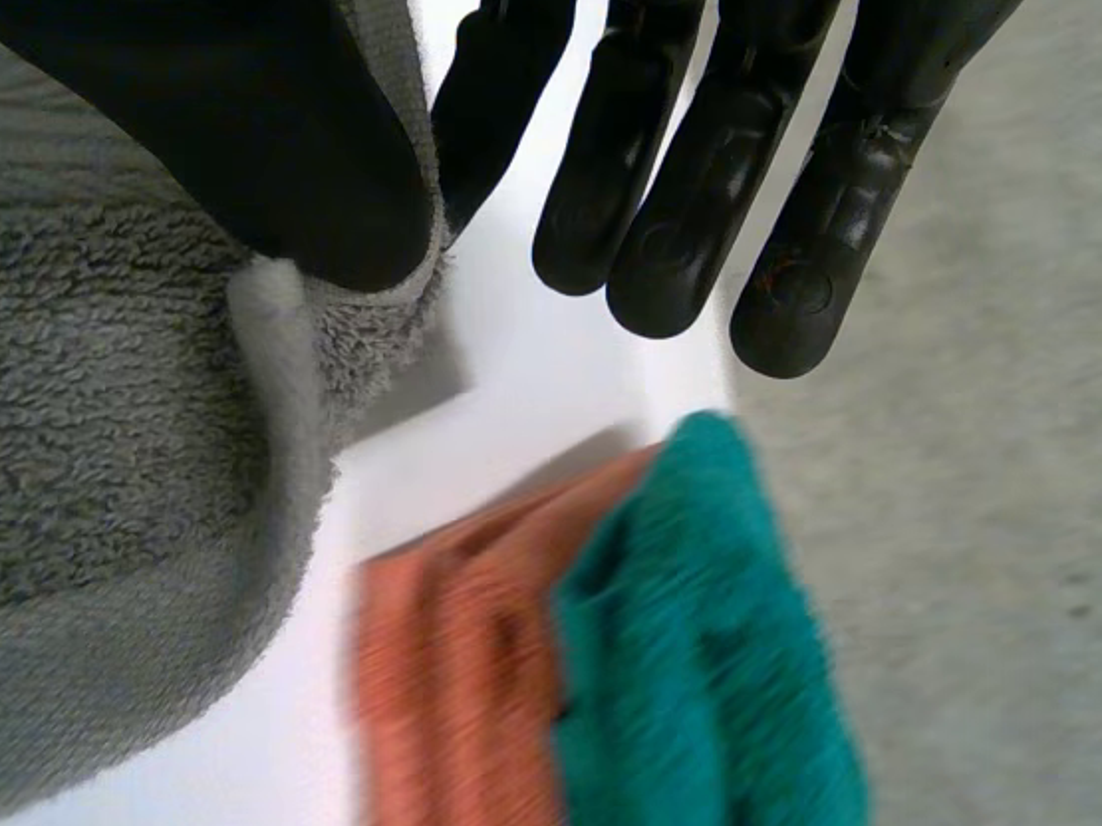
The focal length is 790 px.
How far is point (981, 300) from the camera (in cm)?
50.0
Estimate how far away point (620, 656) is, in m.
0.162
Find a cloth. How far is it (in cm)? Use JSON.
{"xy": [701, 727], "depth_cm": 15.4}
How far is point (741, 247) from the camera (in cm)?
56.6
